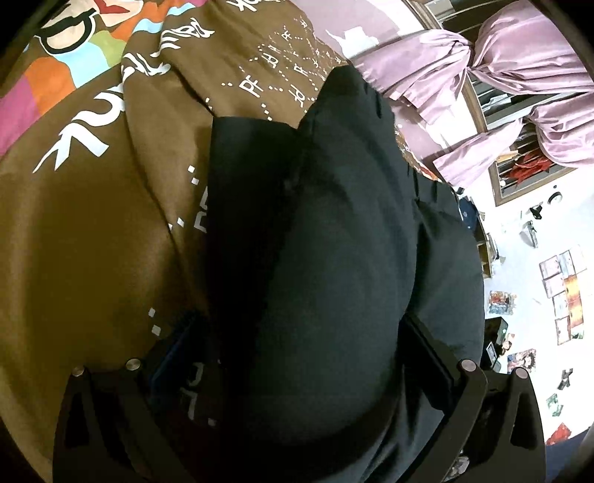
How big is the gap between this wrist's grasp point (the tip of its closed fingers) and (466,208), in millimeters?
1694

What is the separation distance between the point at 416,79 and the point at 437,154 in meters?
0.58

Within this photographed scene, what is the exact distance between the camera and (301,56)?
39.2 cm

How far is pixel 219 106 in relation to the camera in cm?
15.6

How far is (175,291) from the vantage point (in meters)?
0.10

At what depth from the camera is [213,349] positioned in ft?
0.34

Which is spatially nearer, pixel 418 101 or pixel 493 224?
pixel 418 101

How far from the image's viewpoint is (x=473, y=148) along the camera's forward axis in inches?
36.53

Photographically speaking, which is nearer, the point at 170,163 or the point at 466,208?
the point at 170,163

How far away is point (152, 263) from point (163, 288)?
14mm

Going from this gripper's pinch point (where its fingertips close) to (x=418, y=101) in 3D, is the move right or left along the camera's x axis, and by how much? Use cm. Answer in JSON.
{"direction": "right", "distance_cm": 54.4}

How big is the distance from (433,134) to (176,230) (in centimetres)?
135.7

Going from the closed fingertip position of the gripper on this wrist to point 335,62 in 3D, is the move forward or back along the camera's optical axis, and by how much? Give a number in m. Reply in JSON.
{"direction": "forward", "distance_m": 0.457}

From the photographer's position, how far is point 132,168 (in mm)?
104

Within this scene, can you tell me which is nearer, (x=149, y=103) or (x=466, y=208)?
(x=149, y=103)

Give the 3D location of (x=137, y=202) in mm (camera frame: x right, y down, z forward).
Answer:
(-89, -27, 102)

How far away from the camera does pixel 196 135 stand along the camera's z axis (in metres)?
0.14

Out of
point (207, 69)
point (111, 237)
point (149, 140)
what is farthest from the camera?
point (207, 69)

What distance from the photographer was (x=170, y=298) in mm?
101

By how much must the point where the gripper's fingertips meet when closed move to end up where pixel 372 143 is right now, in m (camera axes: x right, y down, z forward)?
(0.041, -0.093, -0.021)

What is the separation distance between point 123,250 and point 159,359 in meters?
0.06

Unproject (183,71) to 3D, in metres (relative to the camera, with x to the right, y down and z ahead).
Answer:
(-0.110, -0.172, 0.147)

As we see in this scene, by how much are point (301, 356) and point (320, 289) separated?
0.076 feet

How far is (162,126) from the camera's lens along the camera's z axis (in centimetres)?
12.3

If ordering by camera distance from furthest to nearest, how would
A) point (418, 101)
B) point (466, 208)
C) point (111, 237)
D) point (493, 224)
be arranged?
1. point (493, 224)
2. point (466, 208)
3. point (418, 101)
4. point (111, 237)

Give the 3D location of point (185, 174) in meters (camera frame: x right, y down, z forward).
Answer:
(-0.069, -0.046, 0.121)
